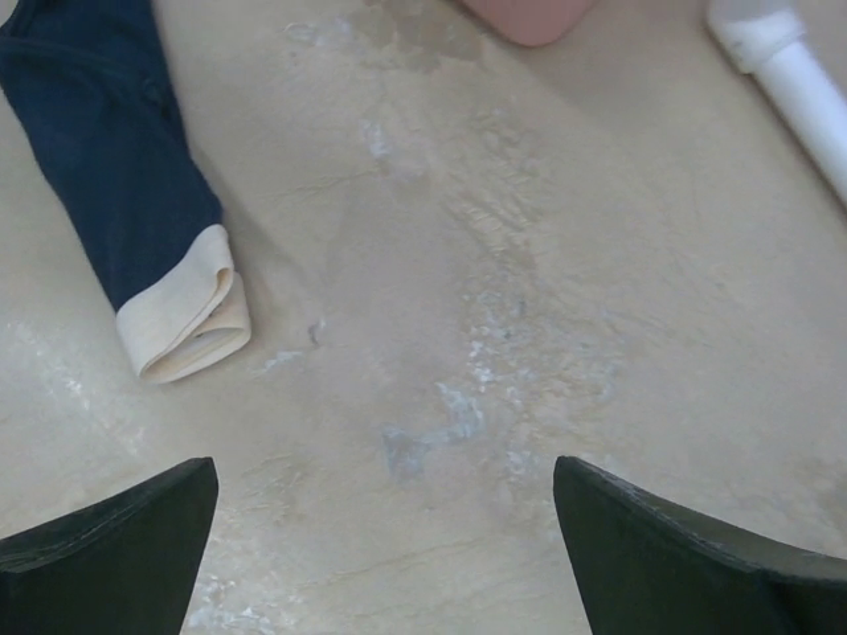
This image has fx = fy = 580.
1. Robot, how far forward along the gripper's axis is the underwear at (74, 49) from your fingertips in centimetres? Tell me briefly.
25.6 cm from the fingertips.
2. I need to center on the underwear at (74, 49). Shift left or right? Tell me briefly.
Going by the photo, left.
